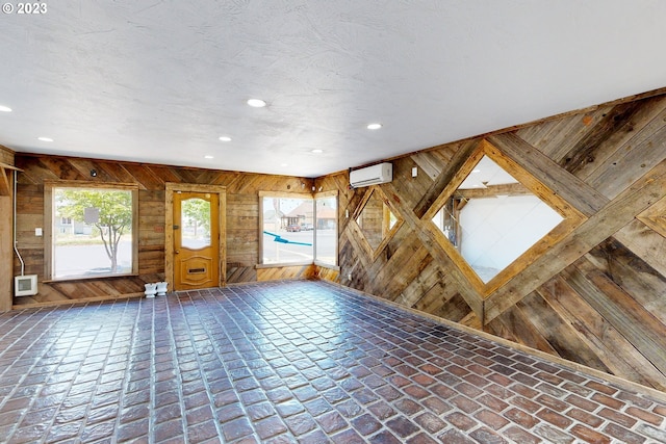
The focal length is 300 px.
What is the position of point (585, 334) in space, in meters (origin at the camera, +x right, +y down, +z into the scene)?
(2.38, 1.06, 2.87)

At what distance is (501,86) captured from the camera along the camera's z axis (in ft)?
7.95

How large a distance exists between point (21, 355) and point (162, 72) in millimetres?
3339

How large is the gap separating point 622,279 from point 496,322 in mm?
1329

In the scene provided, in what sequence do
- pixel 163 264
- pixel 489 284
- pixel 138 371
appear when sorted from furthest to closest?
pixel 163 264, pixel 489 284, pixel 138 371

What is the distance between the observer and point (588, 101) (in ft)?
8.84

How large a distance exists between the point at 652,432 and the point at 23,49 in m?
4.79

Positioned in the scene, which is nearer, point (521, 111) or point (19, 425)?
point (19, 425)

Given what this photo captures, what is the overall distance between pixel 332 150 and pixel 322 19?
302cm

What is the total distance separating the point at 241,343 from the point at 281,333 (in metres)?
0.52

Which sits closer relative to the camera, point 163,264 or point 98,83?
point 98,83

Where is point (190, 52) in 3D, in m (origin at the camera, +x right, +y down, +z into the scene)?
(-0.91, -1.08, 1.94)

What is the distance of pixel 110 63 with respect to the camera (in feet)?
6.84

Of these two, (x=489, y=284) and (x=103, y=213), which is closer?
(x=489, y=284)

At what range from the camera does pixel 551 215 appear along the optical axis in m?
3.21

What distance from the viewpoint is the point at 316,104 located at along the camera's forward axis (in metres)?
2.83

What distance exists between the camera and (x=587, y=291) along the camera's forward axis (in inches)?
113

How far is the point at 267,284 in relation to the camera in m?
6.68

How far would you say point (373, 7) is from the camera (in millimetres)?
1521

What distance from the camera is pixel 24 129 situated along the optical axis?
359 centimetres

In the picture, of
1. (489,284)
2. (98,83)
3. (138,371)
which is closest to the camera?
(98,83)

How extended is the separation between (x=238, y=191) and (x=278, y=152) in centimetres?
225

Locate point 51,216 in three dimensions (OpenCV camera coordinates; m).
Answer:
(-4.67, -0.09, 5.05)
